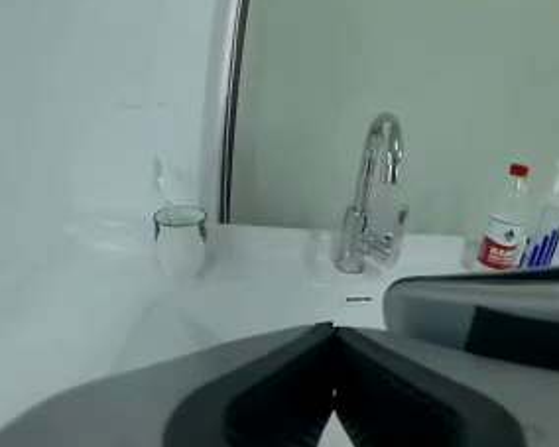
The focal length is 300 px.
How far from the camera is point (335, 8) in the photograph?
53.5 centimetres

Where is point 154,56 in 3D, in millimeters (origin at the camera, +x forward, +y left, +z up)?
(426, 210, 261)

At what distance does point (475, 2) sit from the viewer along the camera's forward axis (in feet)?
1.70

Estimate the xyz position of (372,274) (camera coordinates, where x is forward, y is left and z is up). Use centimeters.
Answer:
(48.6, -15.5, -8.9)

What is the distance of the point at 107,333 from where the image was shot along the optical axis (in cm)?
35.6

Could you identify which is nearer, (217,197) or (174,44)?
(174,44)

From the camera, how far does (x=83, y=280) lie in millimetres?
427

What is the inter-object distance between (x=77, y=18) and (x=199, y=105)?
274mm

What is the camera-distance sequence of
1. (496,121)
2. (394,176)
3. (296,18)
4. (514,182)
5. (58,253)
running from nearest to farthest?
(394,176)
(514,182)
(58,253)
(296,18)
(496,121)

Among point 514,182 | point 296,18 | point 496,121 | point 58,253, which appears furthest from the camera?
point 496,121

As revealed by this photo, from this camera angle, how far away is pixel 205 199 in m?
0.57

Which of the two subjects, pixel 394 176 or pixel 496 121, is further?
pixel 496 121

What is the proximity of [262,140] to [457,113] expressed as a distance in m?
0.49

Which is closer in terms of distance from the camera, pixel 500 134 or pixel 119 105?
pixel 119 105

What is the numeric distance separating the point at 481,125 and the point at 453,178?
0.16 metres

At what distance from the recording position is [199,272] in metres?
0.47

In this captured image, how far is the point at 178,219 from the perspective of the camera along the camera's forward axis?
46.0 cm

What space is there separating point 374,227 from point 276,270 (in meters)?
0.17

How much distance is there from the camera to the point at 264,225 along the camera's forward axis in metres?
0.71

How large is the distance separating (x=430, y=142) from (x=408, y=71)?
0.606 feet

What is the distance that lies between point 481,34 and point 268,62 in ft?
1.81

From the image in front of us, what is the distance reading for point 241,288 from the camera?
44.9 cm

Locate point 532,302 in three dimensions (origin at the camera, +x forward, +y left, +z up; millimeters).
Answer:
(66, -70, -25)
